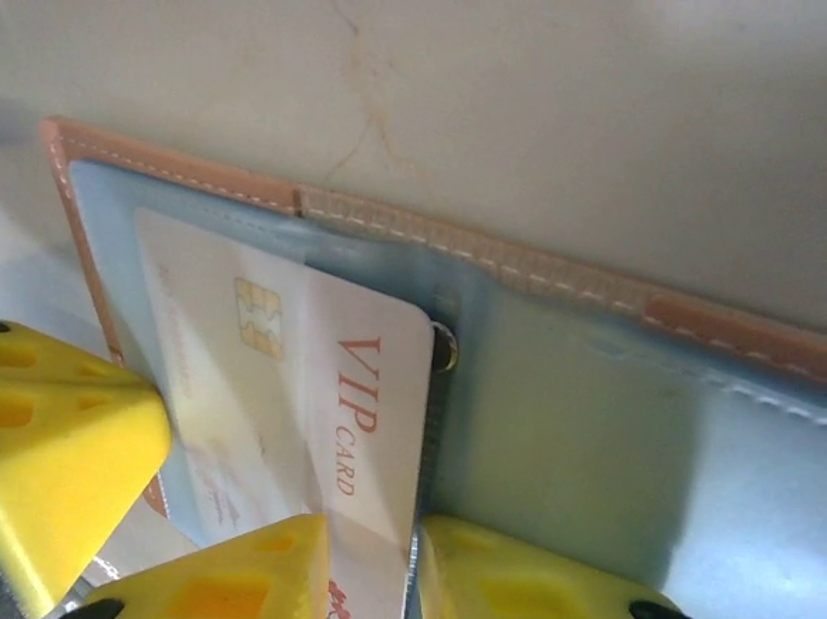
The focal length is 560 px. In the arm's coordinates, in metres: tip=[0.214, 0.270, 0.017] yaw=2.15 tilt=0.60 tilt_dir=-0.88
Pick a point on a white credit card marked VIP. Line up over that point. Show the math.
White credit card marked VIP: at (301, 384)
Going straight down, the gripper lands at: (376, 541)
Gap right in the image ≈ -0.015 m
Gap up in the image ≈ 0.025 m
Image right, in the arm's axes = (cos(yaw), sin(yaw)) = (cos(2.15), sin(2.15)) = (-0.547, 0.837)
Image up, in the arm's axes = (-sin(yaw), cos(yaw)) = (-0.837, -0.547)
Move = gap right × image right + gap up × image up = -0.015 × (-0.547, 0.837) + 0.025 × (-0.837, -0.547) = (-0.013, -0.026) m
New position = tip + move = (0.214, 0.270) + (-0.013, -0.026) = (0.201, 0.244) m
Distance to move = √((-0.013)² + (-0.026)²) = 0.029 m
Already lined up (within 0.02 m)? 0.029 ≥ 0.02, so no
